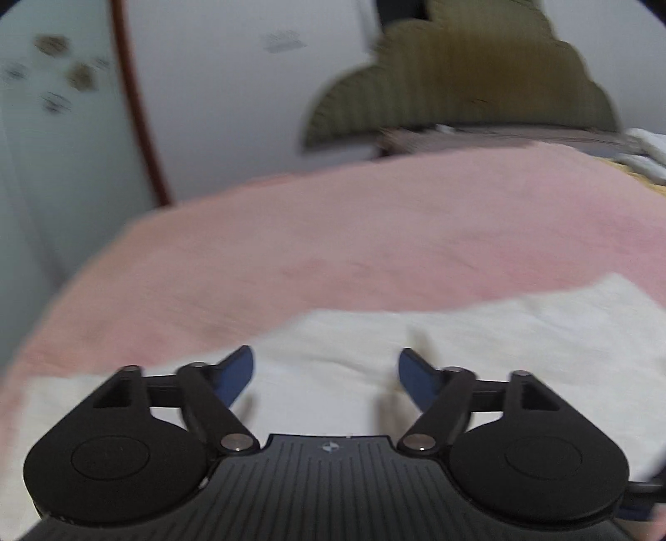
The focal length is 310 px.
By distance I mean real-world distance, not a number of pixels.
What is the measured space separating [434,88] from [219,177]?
3.676 ft

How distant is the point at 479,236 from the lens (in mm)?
352

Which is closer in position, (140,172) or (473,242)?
(473,242)

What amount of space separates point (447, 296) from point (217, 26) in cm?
155.4

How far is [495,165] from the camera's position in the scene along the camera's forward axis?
55.3cm

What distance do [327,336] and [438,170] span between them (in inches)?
18.98

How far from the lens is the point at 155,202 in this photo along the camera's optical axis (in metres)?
1.347

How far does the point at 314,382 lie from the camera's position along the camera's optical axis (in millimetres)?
189

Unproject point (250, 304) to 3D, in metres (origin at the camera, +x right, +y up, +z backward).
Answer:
(-0.081, -0.021, -0.306)

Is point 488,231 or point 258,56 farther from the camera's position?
point 258,56

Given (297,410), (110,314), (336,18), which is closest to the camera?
(297,410)

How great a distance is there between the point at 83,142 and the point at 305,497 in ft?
4.356

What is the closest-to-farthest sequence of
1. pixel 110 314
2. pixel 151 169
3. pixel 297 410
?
1. pixel 297 410
2. pixel 110 314
3. pixel 151 169

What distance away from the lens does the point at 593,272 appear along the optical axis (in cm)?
26.7

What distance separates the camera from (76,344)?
0.924 feet

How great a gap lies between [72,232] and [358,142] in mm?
1248

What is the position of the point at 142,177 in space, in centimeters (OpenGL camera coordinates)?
(-90.5, 51.0, -123.7)

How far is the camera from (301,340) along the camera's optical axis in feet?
0.680

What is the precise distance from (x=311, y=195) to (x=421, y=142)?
0.744 metres

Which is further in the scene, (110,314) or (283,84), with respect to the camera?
(283,84)

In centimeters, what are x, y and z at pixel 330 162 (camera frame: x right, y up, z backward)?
(-0.2, 57.5, -141.0)

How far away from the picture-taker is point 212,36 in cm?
103.8

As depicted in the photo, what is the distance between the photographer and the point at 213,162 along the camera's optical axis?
136.5 cm
